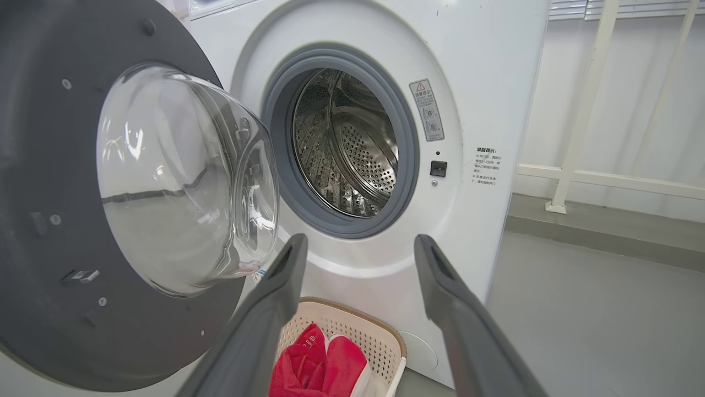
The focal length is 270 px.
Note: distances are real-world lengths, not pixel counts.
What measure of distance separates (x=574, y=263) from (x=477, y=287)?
74.3 centimetres

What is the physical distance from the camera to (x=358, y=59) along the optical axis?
1.224 feet

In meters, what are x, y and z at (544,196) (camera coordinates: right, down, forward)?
(0.771, 0.002, 1.030)

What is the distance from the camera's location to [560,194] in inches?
37.06

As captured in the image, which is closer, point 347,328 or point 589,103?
point 347,328

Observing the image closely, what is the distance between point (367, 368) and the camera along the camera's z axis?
45.9 cm

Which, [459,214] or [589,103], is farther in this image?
[589,103]

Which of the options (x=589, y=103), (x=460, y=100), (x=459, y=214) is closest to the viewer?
(x=460, y=100)

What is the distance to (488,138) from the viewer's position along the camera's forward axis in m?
0.312

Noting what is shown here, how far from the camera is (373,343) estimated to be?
51.8 cm

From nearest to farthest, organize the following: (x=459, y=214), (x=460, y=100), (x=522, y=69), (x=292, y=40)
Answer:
(x=522, y=69)
(x=460, y=100)
(x=459, y=214)
(x=292, y=40)

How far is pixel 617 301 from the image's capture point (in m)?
0.696

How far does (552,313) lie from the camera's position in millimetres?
674

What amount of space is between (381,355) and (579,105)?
96.0 cm

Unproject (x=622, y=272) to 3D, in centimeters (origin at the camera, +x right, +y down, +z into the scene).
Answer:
(87.9, 24.5, 81.3)

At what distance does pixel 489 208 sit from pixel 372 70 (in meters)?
0.241

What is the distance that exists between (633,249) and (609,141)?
0.389 m

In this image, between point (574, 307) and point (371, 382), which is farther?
point (574, 307)

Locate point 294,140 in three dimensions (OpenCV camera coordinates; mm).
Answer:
(-118, -122, 592)

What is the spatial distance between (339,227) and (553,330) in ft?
1.917

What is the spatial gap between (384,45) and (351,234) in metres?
0.316

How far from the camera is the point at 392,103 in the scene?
0.372m

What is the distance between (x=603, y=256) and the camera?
0.895 m
